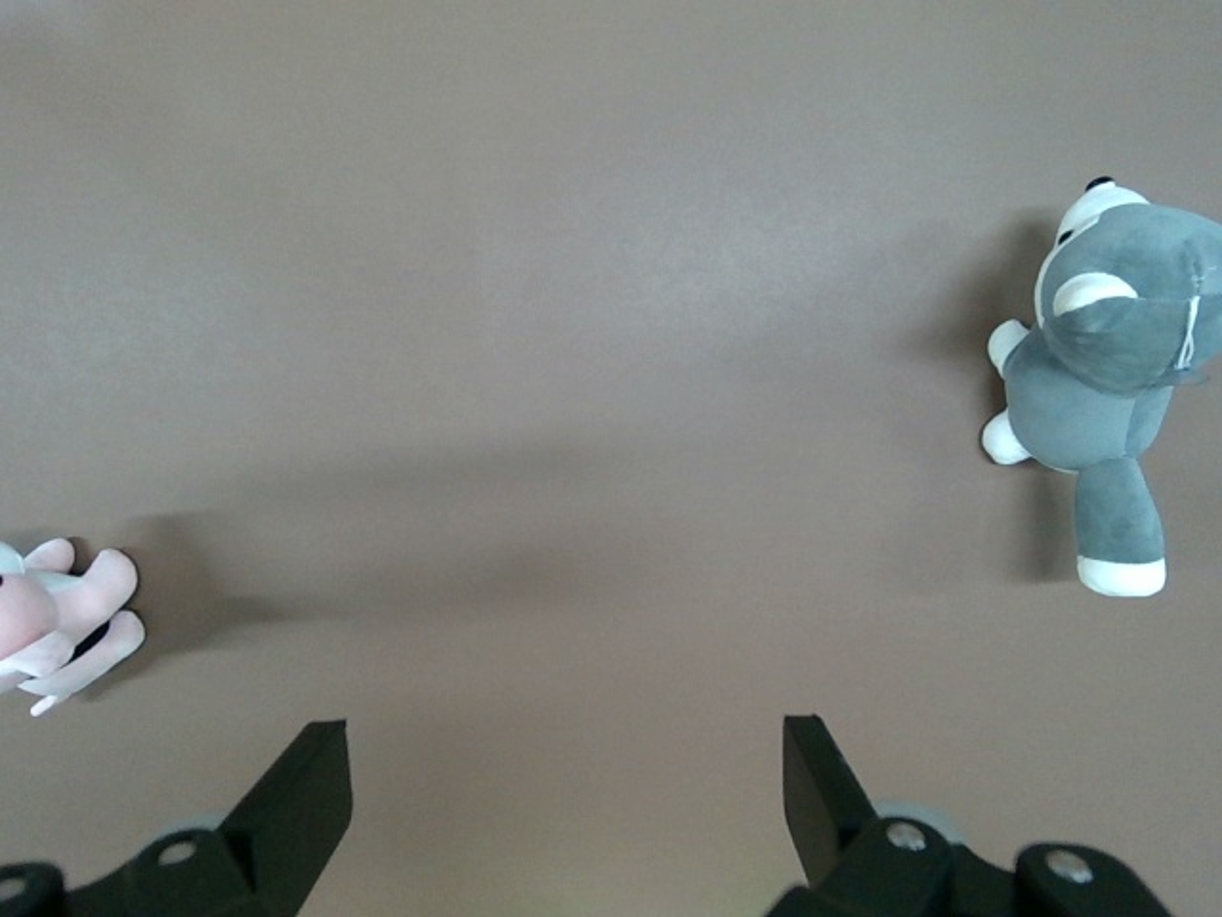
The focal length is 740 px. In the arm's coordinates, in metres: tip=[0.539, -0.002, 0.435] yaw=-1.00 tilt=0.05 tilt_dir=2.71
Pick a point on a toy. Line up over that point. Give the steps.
Toy: pixel (1127, 329)
Where the gripper would land: (619, 458)
Offset right in the picture ≈ 0.304 m
Offset up in the picture ≈ 0.096 m
Picture right, in the arm's axes = (cos(yaw), sin(yaw)) = (cos(-1.00), sin(-1.00)) = (0.540, -0.841)
Picture up, in the arm's axes = (-sin(yaw), cos(yaw)) = (0.841, 0.540)
Move = offset right × picture right + offset up × picture up = 0.304 × (0.540, -0.841) + 0.096 × (0.841, 0.540) = (0.245, -0.204) m
Goal = tip + move = (0.539, -0.002) + (0.245, -0.204) = (0.784, -0.206) m
Distance to move = √(0.245² + (-0.204)²) = 0.319 m
Lined up before moving (within 0.02 m)? 0.319 ≥ 0.02, so no
